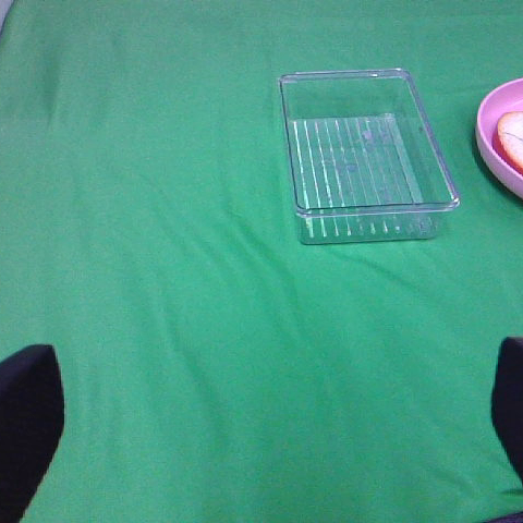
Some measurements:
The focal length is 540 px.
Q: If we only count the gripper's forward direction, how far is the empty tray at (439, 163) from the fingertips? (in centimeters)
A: 35.3 cm
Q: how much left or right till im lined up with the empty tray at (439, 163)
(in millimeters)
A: right: 144 mm
